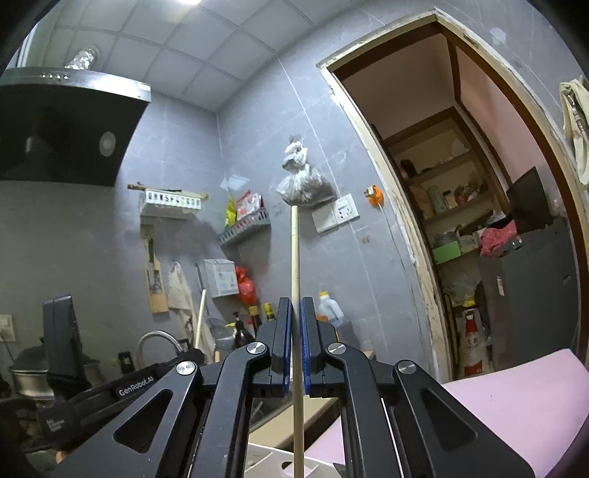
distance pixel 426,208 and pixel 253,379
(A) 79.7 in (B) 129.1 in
(A)
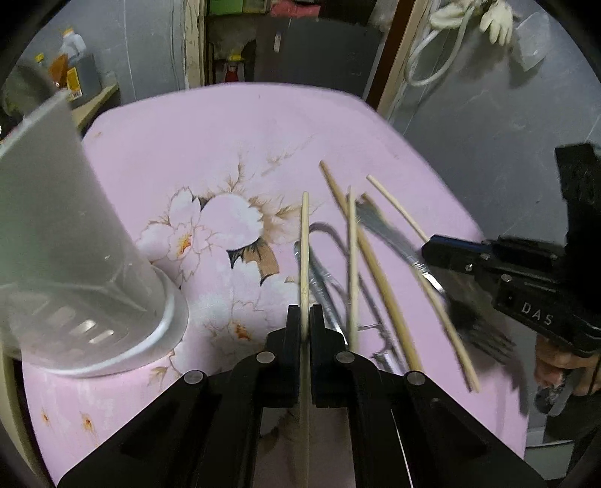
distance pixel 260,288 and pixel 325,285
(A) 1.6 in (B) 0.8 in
(A)
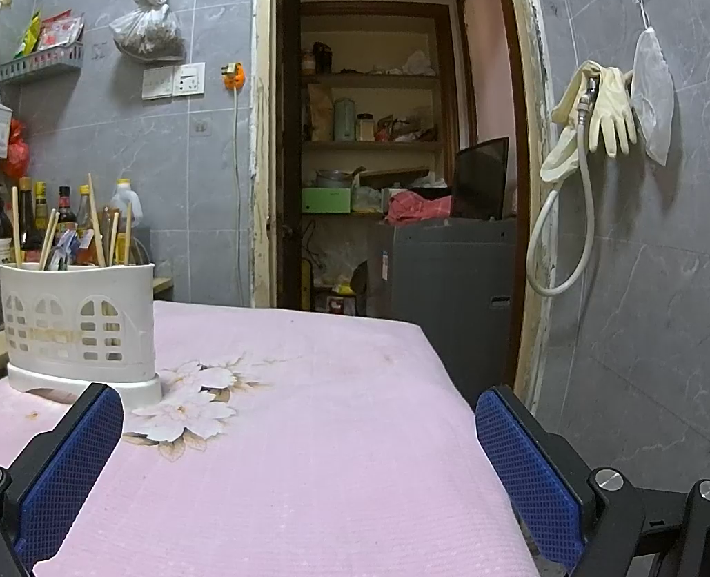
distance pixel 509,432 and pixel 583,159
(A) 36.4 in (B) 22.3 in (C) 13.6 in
(A)
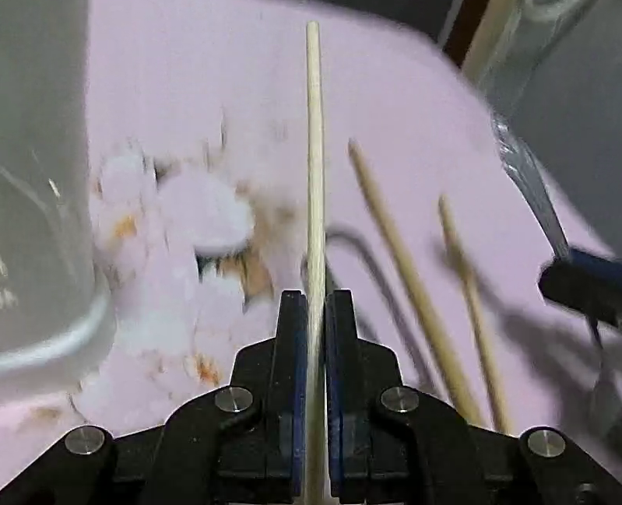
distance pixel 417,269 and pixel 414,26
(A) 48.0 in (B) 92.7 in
(A)
